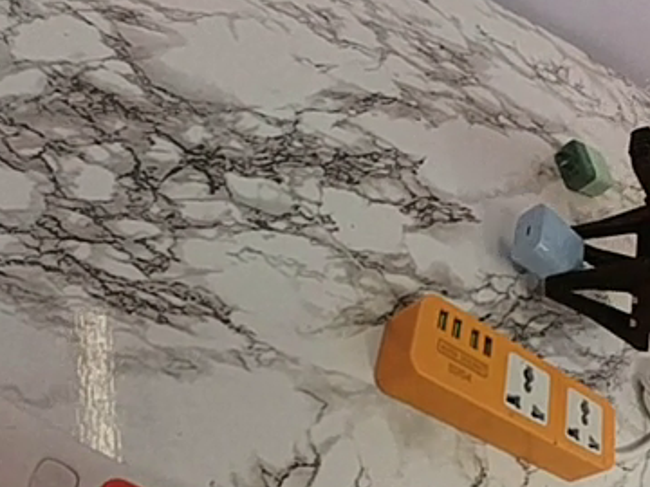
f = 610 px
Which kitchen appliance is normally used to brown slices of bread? A toaster
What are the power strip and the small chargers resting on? A marble-patterned surface
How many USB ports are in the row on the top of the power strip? Four
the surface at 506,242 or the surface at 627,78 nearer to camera surface at 506,242
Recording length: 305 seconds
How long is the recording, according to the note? The recording is 305 seconds long.
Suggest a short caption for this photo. Power strip and chargers on a marbled tabletop
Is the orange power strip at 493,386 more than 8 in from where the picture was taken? Yes
